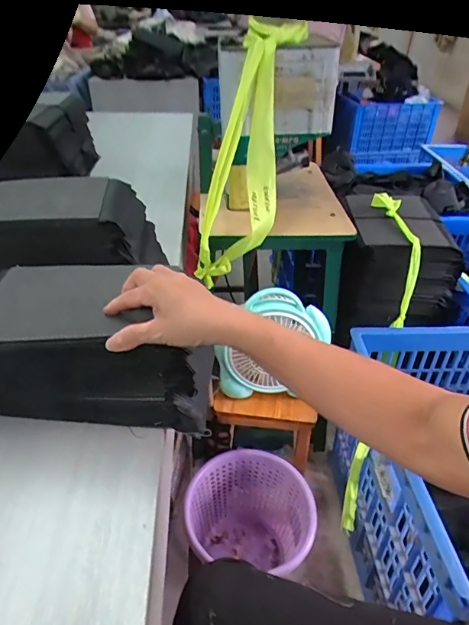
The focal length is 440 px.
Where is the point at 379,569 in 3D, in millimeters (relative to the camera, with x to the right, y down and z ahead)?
(313, 555, 956)

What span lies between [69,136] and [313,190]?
626mm

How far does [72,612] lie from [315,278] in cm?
135.7

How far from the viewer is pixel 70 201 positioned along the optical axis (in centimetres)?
64.0

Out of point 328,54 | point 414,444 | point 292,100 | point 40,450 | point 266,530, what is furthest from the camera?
point 266,530

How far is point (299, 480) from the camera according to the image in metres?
0.982

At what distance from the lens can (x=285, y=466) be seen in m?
1.001

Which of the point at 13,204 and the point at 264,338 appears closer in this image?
the point at 264,338

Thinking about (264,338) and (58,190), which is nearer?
(264,338)

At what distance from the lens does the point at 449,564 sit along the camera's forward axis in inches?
25.75

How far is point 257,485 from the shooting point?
1.163 metres

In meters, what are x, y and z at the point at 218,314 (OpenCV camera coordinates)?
(-0.015, 0.002, 0.416)

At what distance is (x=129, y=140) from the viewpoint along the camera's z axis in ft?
4.542

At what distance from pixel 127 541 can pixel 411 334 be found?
84.5 cm

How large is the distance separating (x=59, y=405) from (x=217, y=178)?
0.557 metres

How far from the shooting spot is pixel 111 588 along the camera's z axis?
15.63 inches

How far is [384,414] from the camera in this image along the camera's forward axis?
1.288 ft

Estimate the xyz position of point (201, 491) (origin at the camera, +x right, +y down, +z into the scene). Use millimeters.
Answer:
(-77, 417, 1029)

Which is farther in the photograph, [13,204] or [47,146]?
[47,146]

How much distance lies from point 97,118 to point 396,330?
1.118 metres

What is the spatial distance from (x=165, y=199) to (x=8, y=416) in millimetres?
740

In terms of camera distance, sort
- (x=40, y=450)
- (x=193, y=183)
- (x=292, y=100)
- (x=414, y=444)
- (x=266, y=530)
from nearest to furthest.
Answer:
(x=414, y=444), (x=40, y=450), (x=292, y=100), (x=266, y=530), (x=193, y=183)

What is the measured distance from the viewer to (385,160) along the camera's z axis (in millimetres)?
2690
